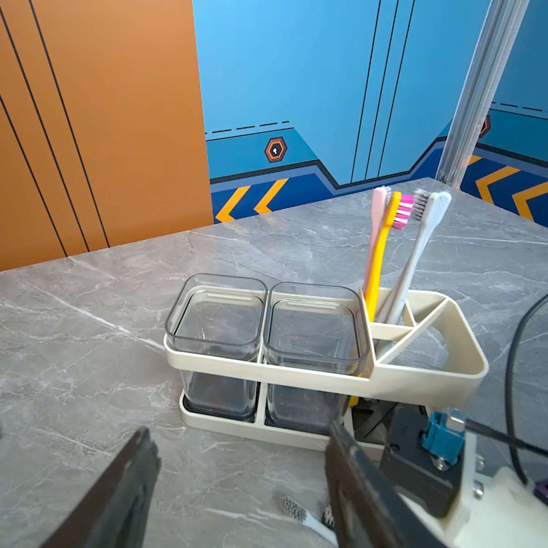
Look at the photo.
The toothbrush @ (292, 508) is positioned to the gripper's right.
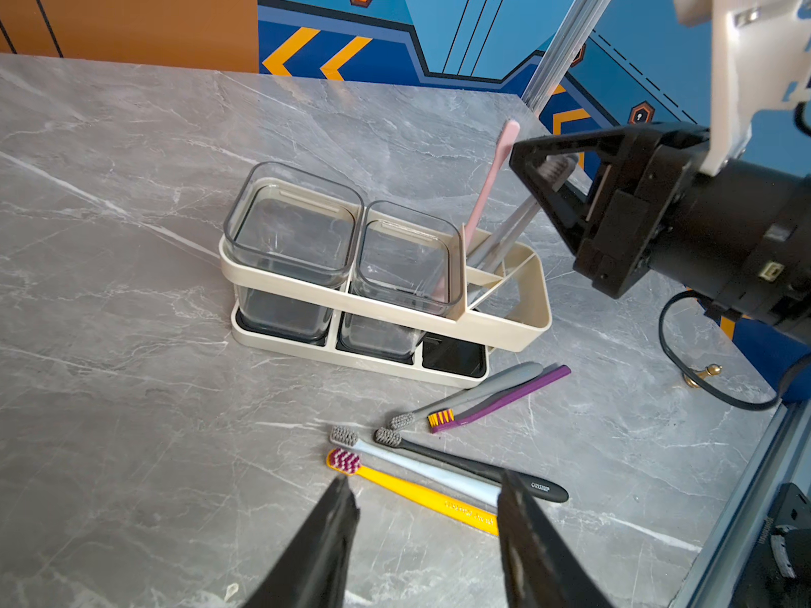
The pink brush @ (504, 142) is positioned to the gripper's right.
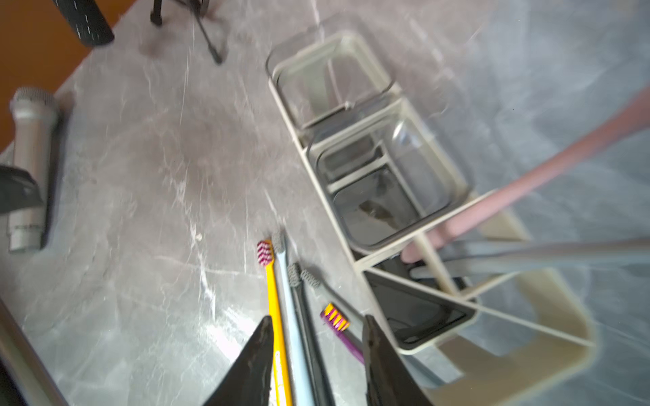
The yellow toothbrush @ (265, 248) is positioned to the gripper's left.
